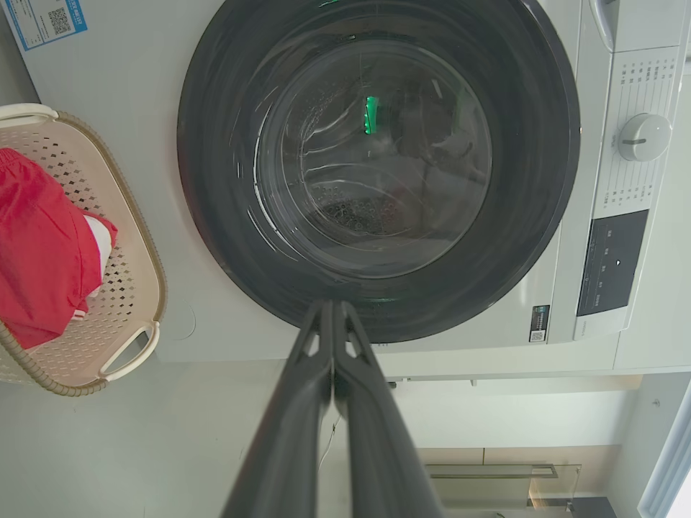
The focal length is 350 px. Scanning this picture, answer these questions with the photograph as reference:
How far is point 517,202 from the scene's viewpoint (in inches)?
16.74

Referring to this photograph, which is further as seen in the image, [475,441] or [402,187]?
[475,441]

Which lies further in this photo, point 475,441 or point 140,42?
point 475,441

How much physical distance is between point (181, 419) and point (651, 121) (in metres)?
0.889

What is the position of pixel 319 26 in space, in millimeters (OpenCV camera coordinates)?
(-29, -257, 396)

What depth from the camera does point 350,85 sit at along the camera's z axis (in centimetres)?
45.4

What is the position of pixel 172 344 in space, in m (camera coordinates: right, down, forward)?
(-0.294, 0.146, 0.582)

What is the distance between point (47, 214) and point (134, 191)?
0.447 ft

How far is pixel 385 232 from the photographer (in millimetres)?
513

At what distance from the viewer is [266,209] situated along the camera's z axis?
1.560ft

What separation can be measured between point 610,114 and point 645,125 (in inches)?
1.45

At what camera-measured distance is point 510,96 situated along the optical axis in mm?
388

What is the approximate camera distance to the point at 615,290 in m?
0.463

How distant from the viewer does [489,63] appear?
38.1 cm

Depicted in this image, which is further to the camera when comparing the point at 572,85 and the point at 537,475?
the point at 537,475

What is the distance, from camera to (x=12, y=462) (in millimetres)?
376

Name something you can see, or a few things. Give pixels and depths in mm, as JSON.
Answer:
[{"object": "dark control panel", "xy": [611, 262], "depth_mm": 448}, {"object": "dial", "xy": [643, 137], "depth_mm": 375}]
